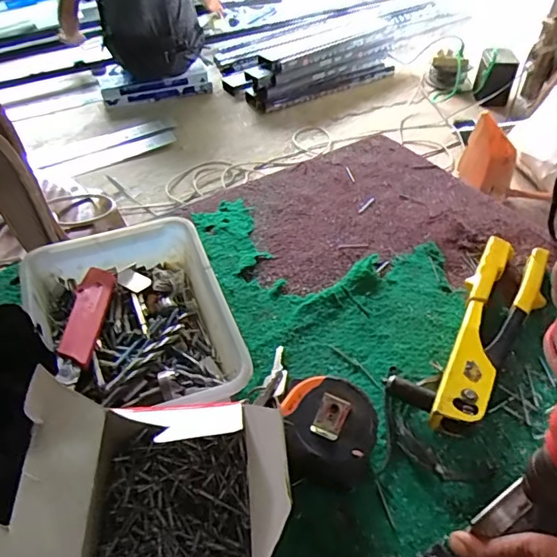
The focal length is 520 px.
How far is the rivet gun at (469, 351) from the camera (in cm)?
48.1
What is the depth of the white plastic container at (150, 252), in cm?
46.7
